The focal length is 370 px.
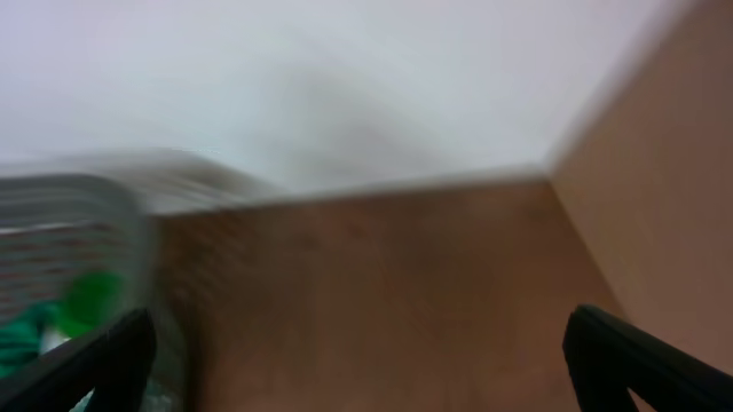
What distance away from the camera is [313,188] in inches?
23.61

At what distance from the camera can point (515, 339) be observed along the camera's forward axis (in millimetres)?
531

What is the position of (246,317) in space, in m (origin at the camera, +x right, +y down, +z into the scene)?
(-0.160, 0.156, 0.511)

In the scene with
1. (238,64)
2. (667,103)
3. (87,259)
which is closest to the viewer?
(238,64)

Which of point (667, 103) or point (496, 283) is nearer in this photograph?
point (667, 103)

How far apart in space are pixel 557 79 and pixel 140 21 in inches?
19.38

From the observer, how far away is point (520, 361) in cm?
51.5

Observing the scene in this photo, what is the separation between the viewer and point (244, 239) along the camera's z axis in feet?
1.892

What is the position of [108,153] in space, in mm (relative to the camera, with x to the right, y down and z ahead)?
(-321, -64, 463)

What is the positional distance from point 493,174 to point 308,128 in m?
0.356

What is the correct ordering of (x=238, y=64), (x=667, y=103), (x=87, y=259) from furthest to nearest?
(x=87, y=259) → (x=667, y=103) → (x=238, y=64)

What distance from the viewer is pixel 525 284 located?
0.581 m

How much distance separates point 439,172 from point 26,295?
0.608 meters

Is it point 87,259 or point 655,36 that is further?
point 87,259

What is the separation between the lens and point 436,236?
0.613 m

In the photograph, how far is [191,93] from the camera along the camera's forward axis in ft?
1.345

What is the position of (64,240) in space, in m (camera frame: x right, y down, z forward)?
(-0.422, 0.052, 0.521)

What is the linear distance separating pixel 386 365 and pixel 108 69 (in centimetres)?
47.0

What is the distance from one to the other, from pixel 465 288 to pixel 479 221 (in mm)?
131

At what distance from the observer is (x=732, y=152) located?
1.346ft

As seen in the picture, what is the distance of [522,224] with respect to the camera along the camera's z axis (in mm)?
644

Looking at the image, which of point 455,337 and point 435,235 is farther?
point 435,235

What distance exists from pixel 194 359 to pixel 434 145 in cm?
44.7
